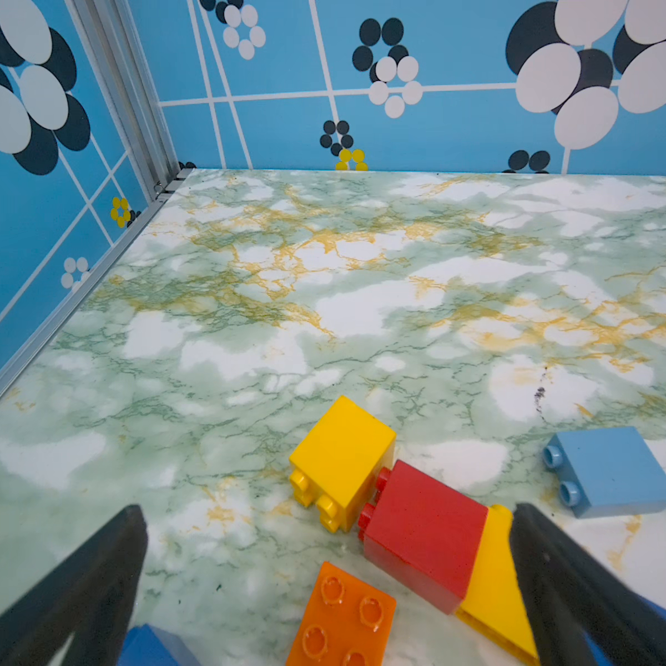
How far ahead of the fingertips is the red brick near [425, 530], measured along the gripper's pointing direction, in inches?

1.1 inches.

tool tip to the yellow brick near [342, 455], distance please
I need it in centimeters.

6.8 centimeters.

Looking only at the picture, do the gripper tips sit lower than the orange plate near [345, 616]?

No.

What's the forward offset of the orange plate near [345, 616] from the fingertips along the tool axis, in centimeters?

1.5 centimeters.

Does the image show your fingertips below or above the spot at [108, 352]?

Below.

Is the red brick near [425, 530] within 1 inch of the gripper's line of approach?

No.

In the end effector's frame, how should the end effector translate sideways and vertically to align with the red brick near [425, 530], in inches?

Right 1.6 inches, down 1.8 inches.

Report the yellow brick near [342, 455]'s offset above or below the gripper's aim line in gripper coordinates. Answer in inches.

Down 1.5 inches.

